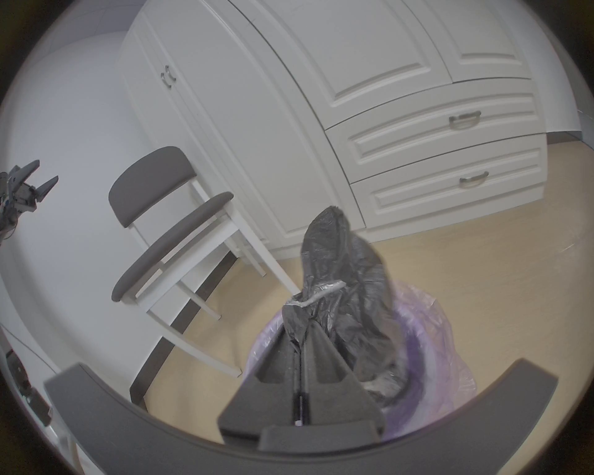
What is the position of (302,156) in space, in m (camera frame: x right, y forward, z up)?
(0.018, 0.481, 0.263)

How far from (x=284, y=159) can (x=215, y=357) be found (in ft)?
2.18

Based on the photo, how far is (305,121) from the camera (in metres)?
0.41

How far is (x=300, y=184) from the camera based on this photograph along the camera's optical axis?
54.8 centimetres

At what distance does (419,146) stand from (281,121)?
0.41 m

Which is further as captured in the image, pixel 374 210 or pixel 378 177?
pixel 374 210

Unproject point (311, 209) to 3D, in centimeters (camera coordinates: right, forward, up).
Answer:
(5.4, 60.2, 10.7)

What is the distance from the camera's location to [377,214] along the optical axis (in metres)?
0.52

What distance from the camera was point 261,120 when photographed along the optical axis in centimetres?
44.1

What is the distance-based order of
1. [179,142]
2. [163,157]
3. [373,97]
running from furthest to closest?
[179,142] → [163,157] → [373,97]

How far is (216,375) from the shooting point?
43.0cm

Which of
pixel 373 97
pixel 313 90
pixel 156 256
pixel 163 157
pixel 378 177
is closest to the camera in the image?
pixel 156 256

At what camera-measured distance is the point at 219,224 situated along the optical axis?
359 mm

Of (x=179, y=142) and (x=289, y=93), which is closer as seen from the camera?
(x=289, y=93)

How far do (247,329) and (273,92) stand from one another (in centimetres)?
83.1

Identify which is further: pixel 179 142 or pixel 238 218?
pixel 179 142

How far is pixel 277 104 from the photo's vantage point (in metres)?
0.40

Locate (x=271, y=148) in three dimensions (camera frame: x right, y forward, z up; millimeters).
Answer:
(-87, 495, 302)

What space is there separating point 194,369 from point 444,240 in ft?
3.58

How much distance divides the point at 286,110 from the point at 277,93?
61 mm

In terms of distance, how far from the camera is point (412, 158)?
1.208 ft

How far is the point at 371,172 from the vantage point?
440 mm

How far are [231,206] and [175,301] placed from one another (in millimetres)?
856
